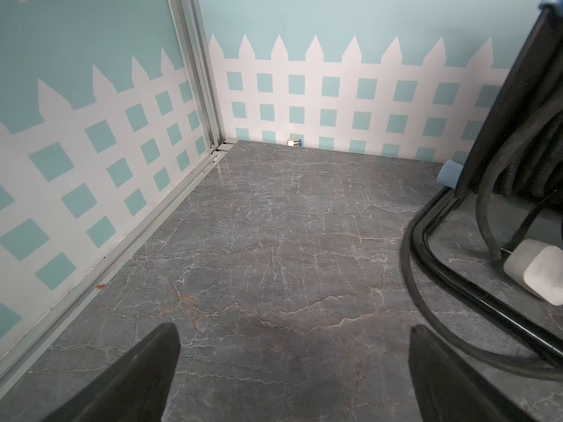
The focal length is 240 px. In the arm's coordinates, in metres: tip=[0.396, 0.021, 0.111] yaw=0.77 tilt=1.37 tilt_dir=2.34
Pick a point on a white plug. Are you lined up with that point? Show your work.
White plug: at (544, 273)
Spot straight below the gripper: (292, 411)
Gap right in the picture ≈ 0.210 m
Gap up in the picture ≈ 0.074 m
Picture right, in the arm's axes = (cos(yaw), sin(yaw)) = (cos(0.77), sin(0.77)) = (0.718, 0.696)
Picture up, in the arm's axes = (-sin(yaw), cos(yaw)) = (-0.696, 0.718)
Move = gap right × picture right + gap up × picture up = 0.210 × (0.718, 0.696) + 0.074 × (-0.696, 0.718) = (0.099, 0.199) m
Goal = tip + move = (0.396, 0.021) + (0.099, 0.199) = (0.495, 0.220) m
Distance to move = √(0.099² + 0.199²) = 0.222 m
Lined up (within 0.02 m)? 0.222 ≥ 0.02, so no
